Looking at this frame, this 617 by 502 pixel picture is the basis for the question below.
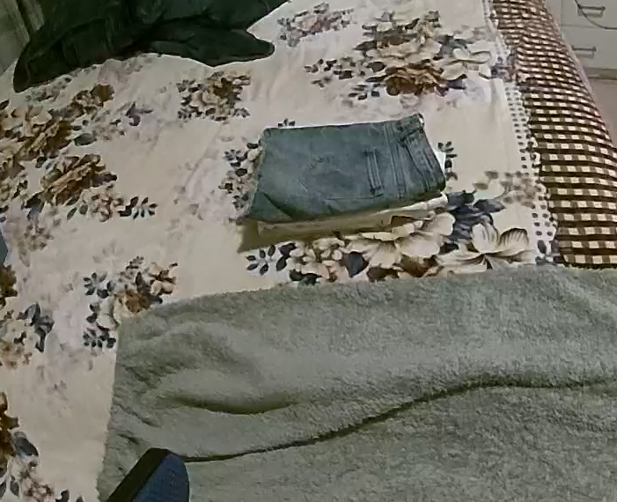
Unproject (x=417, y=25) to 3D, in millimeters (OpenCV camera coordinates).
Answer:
(261, -590, 1330)

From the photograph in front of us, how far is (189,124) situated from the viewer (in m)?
1.227

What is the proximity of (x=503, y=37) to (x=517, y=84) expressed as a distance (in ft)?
0.711

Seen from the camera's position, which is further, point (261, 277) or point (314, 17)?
point (314, 17)

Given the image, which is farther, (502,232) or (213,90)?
(213,90)

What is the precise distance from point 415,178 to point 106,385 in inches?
24.76

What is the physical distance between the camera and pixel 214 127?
1.203m

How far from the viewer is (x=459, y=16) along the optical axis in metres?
1.342

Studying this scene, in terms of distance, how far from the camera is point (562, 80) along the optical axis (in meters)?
1.112

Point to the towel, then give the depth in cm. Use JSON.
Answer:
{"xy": [409, 404], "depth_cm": 74.4}

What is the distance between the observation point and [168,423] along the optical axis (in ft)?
2.564

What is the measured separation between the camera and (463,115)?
3.538 feet

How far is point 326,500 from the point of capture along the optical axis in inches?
28.12

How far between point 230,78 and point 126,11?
0.453 metres

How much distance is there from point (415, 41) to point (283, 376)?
0.913 meters

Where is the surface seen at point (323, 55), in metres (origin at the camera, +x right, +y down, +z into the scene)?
(0.023, -0.478, 1.295)

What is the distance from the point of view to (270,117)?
1185 millimetres
